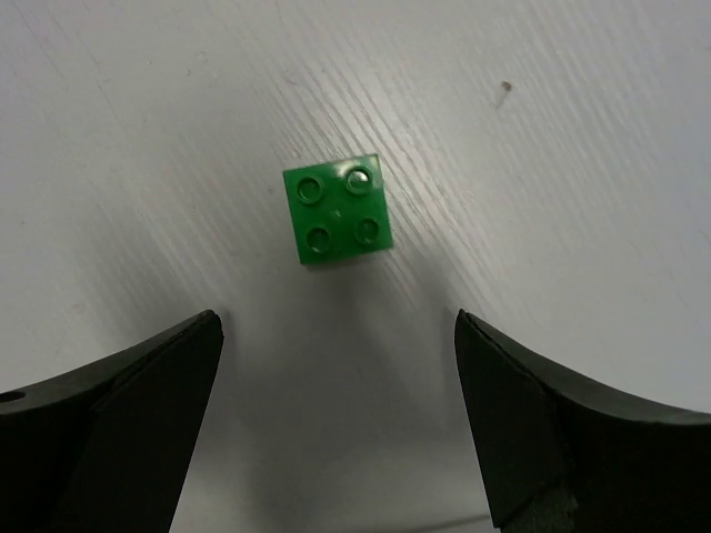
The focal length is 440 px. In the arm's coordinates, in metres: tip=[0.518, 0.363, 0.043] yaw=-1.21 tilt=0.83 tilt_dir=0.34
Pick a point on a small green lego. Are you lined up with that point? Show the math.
Small green lego: at (337, 199)
Spot straight below the gripper: (337, 314)
Offset right in the picture: about -0.001 m
Offset up in the picture: about 0.041 m
Picture right, in the arm's axes = (cos(yaw), sin(yaw)) = (cos(-1.21), sin(-1.21)) = (0.353, -0.936)
Picture up, in the arm's axes = (-sin(yaw), cos(yaw)) = (0.936, 0.353)
Move = offset right * picture right + offset up * picture up = -0.001 * (0.353, -0.936) + 0.041 * (0.936, 0.353) = (0.038, 0.015) m
Goal = tip + move = (0.518, 0.363) + (0.038, 0.015) = (0.556, 0.378) m
Length of the move = sqrt(0.038^2 + 0.015^2) = 0.041 m
Lined up (within 0.02 m)? 0.041 >= 0.02, so no
